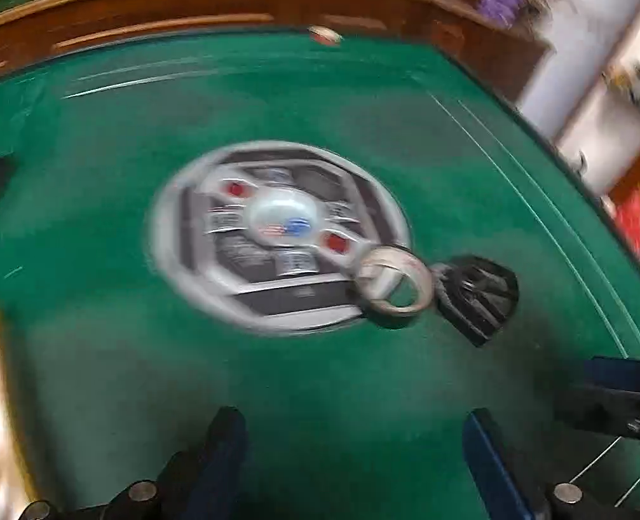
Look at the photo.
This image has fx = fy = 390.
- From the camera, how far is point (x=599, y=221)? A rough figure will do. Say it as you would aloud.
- forty centimetres
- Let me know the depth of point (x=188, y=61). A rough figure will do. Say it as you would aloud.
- forty-three centimetres
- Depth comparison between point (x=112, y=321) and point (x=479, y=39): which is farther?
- point (x=479, y=39)
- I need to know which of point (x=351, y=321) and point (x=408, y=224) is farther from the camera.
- point (x=408, y=224)
